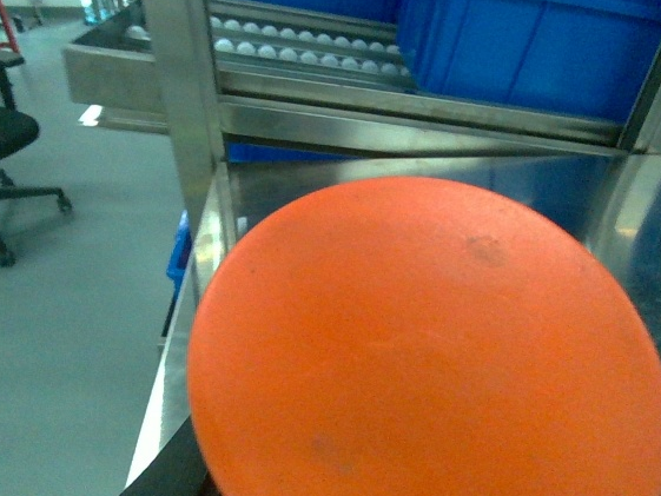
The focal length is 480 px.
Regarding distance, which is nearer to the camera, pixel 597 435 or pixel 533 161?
pixel 597 435

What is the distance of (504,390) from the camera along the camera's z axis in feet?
0.210

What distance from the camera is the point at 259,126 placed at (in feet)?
2.034

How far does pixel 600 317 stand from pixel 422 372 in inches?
1.14

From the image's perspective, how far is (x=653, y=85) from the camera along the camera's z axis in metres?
0.621

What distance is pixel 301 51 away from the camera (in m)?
0.855

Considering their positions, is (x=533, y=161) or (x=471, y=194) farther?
(x=533, y=161)

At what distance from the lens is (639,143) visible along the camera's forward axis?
2.159 ft

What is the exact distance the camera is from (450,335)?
0.068 metres

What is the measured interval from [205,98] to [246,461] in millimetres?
581

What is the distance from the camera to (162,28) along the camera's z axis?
52.6 centimetres

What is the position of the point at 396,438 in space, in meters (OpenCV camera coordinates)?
(0.009, 0.025, 0.060)

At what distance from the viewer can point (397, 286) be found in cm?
7.2

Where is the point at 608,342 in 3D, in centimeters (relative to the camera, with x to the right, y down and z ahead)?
(4.0, 1.4, 6.8)

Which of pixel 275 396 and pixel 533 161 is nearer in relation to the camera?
pixel 275 396

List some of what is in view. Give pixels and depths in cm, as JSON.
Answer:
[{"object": "round orange disc", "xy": [428, 365], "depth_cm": 6.5}]

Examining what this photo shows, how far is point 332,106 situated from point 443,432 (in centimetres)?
63.5

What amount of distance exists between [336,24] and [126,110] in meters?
0.551
